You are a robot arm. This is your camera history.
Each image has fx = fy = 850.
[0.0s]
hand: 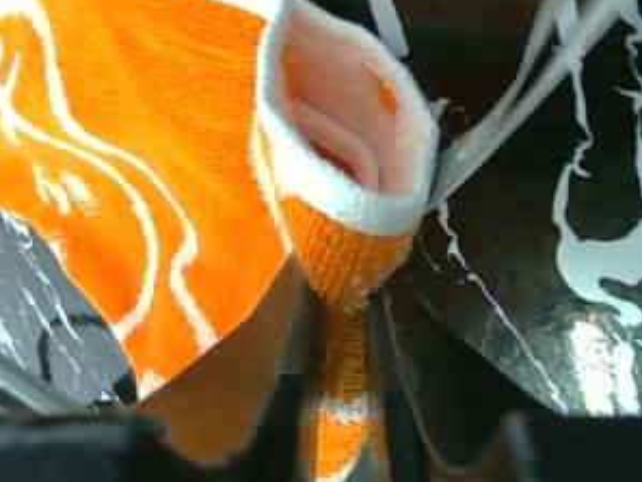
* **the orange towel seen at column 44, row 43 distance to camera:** 8.3 inches
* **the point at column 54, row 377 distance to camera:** 18.9 inches
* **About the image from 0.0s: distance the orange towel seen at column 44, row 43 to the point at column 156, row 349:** 3.6 inches
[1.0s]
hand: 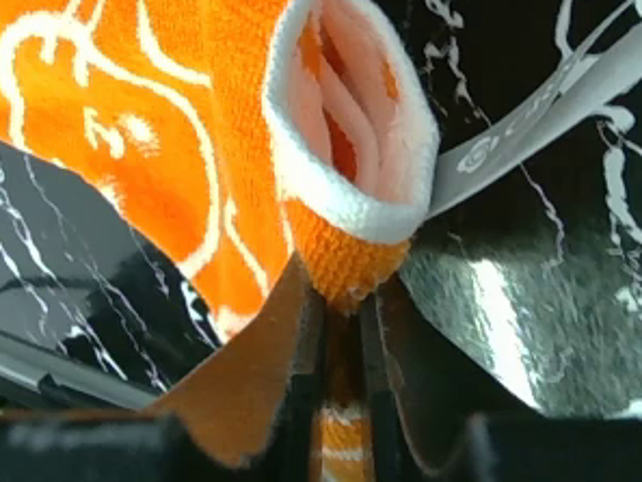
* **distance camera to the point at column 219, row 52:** 7.6 inches
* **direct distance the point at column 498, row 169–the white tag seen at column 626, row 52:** 1.5 inches
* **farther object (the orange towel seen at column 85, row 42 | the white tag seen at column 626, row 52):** the orange towel
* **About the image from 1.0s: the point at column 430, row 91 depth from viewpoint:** 7.7 inches
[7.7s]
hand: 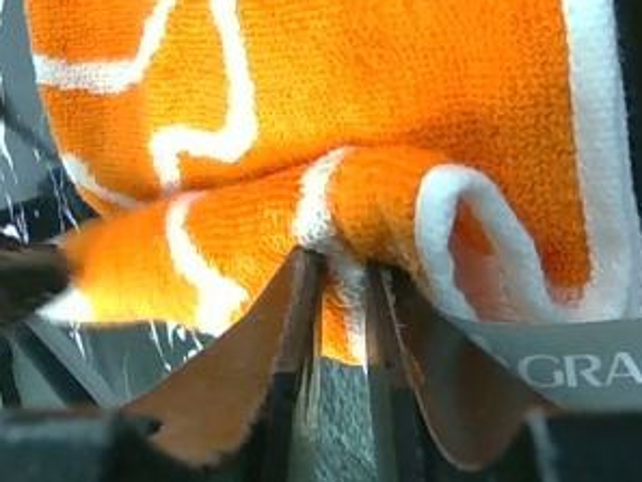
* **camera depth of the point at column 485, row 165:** 4.7 inches
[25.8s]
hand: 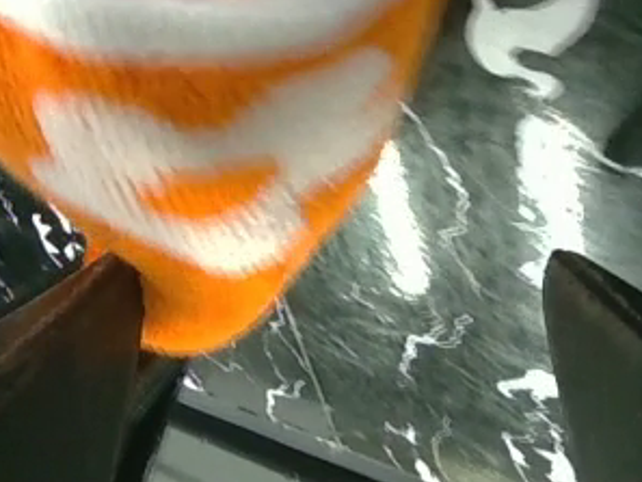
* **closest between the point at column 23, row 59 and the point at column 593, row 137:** the point at column 23, row 59
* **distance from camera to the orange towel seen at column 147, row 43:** 3.2 inches
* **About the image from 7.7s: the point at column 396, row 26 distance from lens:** 4.7 inches
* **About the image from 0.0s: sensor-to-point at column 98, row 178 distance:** 9.0 inches
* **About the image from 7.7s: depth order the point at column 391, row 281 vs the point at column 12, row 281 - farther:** the point at column 12, row 281
